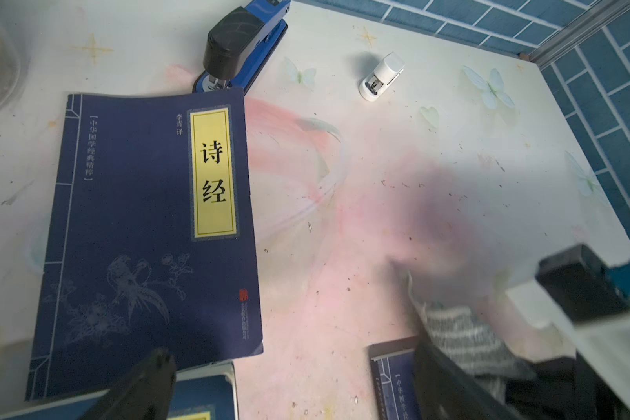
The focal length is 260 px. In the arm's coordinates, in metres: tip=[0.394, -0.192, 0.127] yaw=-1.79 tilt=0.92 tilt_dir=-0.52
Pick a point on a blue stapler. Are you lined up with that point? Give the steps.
Blue stapler: at (244, 36)
Spot straight below the gripper: (241, 336)
Error right in the image: about -0.021 m
Error up in the image: about 0.201 m
Image right, in the arm's axes = (cos(yaw), sin(yaw)) = (cos(-1.79), sin(-1.79)) = (-0.217, -0.976)
Image up, in the arm's axes = (-sin(yaw), cos(yaw)) = (0.976, -0.217)
Move = error right * image right + error up * image up = -0.021 * (-0.217, -0.976) + 0.201 * (0.976, -0.217) = (0.201, -0.023) m
Goal = tip + move = (0.394, -0.192) + (0.201, -0.023) = (0.595, -0.215) m
Distance to move = sqrt(0.201^2 + (-0.023)^2) = 0.202 m
Lined up (within 0.02 m)? 0.202 >= 0.02, so no
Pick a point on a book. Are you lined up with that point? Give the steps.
Book: at (150, 281)
Spot straight below the gripper: (241, 336)
Error right in the image: about -0.060 m
Error up in the image: about 0.032 m
Image right, in the arm's axes = (cos(yaw), sin(yaw)) = (cos(-1.79), sin(-1.79)) = (-0.217, -0.976)
Image up, in the arm's axes = (-sin(yaw), cos(yaw)) = (0.976, -0.217)
Move = error right * image right + error up * image up = -0.060 * (-0.217, -0.976) + 0.032 * (0.976, -0.217) = (0.044, 0.052) m
Goal = tip + move = (0.394, -0.192) + (0.044, 0.052) = (0.438, -0.140) m
Distance to move = sqrt(0.044^2 + 0.052^2) = 0.068 m
Lined up (within 0.02 m)? 0.068 >= 0.02, so no
